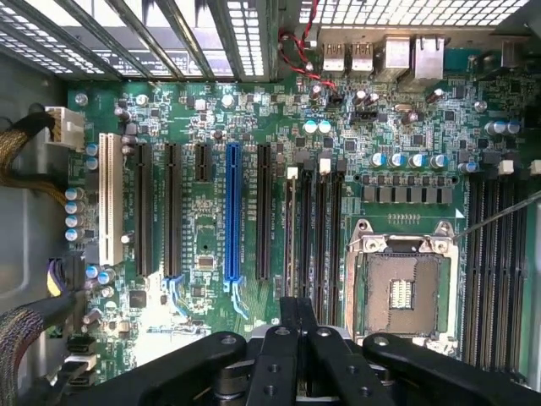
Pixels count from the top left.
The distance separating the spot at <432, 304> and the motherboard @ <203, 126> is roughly 19.8 cm.
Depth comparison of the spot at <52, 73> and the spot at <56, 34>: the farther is the spot at <52, 73>.
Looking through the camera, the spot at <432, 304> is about 22.7 cm away.
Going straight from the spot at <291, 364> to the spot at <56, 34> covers 18.2 cm.
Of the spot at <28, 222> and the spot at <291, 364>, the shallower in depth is the spot at <291, 364>.
